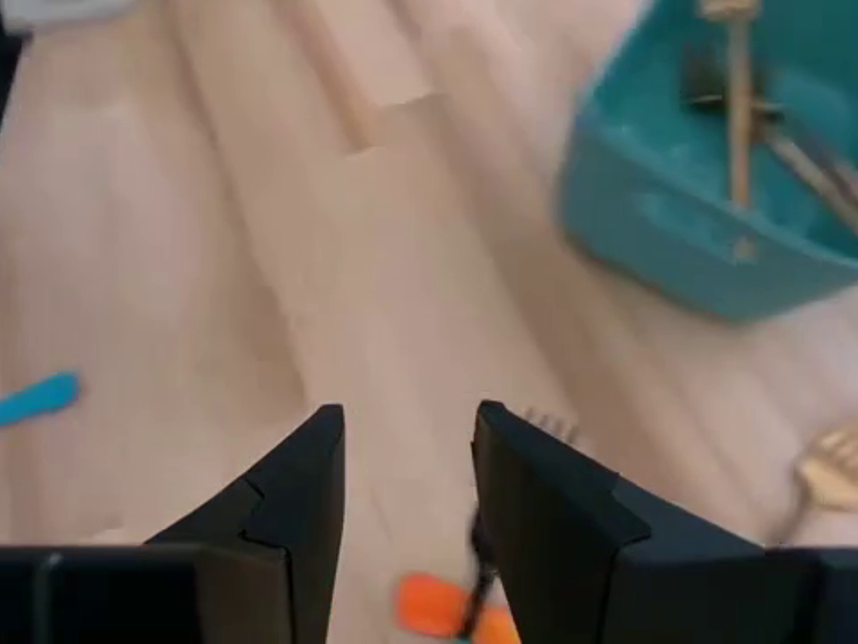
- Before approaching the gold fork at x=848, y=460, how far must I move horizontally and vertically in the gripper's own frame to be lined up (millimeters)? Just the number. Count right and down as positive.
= (+198, +84)
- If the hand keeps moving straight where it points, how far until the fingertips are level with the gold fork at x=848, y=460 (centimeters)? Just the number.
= 11.4
